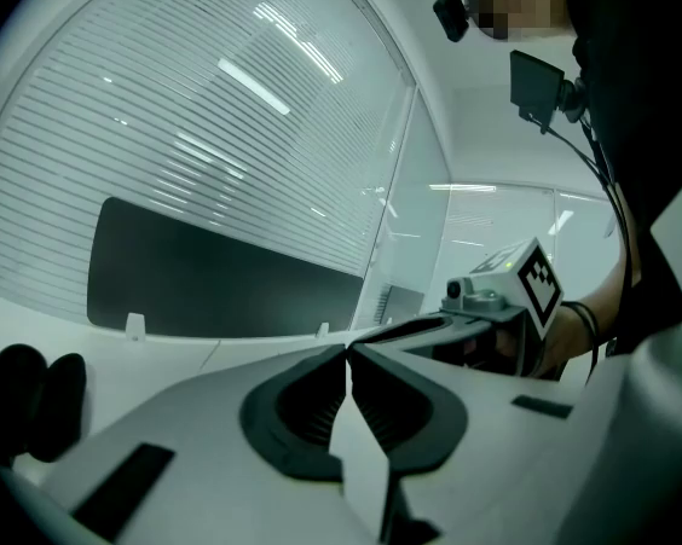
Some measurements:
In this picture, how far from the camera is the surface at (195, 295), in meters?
approximately 0.308 meters
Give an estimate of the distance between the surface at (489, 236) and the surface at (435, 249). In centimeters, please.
approximately 54.4 centimeters
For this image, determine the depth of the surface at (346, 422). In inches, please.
approximately 11.0 inches
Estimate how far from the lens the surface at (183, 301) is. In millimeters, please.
approximately 292 millimeters
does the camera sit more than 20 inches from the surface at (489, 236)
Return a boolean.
true
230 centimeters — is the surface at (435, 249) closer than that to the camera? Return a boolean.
true
